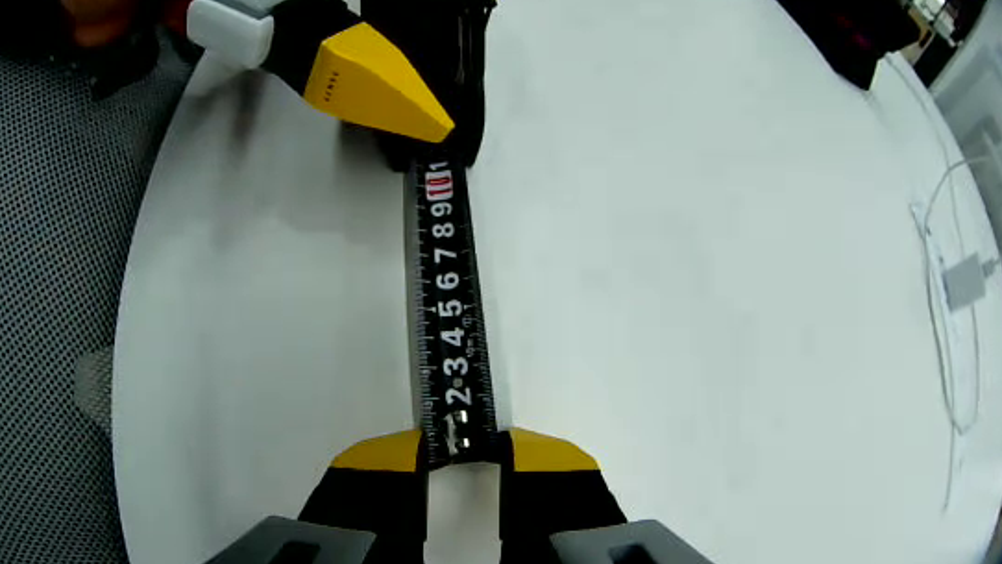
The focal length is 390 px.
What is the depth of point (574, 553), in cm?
4.6
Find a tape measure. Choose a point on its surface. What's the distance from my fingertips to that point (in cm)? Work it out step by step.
Where the fingertips would meet: at (474, 415), depth ≈ 12.5 cm
Tape measure: at (450, 346), depth ≈ 11.5 cm
Ahead = object depth - fingertip depth = 11.5 - 12.5 = -1.0 cm
Right of the fingertips ≈ -0.8 cm
Down from the fingertips ≈ -2.9 cm
Distance = √(ahead² + right² + down²) = √((-1.0)² + (-0.8)² + (-2.9)²) = 3.2 cm
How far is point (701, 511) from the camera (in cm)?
10.8
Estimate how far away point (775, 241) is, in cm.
15.6
